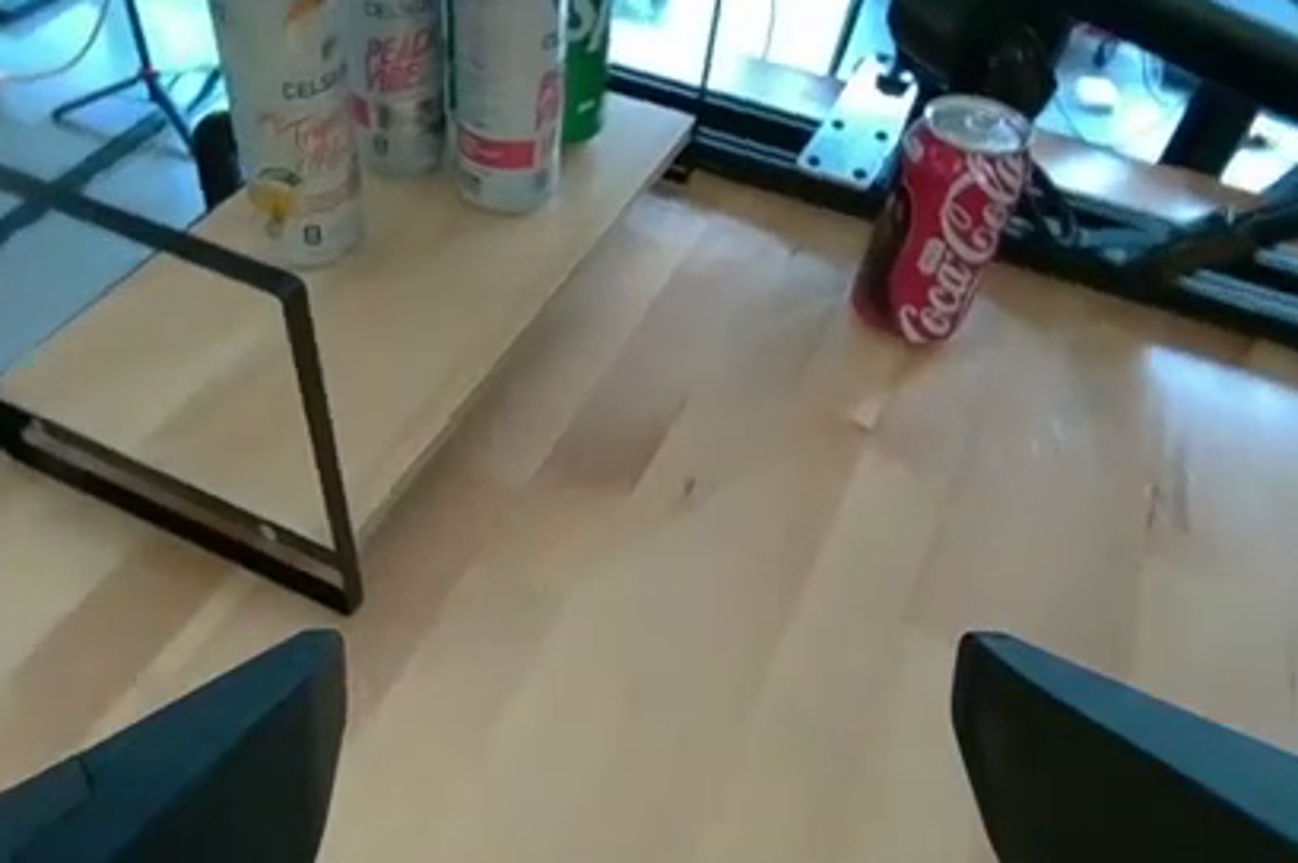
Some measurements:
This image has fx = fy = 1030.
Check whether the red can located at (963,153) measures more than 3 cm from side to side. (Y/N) Y.
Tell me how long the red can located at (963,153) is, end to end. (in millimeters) Around 124 mm long.
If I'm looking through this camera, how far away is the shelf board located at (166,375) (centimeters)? I'd say 47.9 cm.
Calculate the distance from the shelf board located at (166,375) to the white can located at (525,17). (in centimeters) The distance is about 24.0 cm.
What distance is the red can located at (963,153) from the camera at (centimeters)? 49.8 cm or so.
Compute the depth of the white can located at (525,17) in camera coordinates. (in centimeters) Its depth is about 48.9 cm.
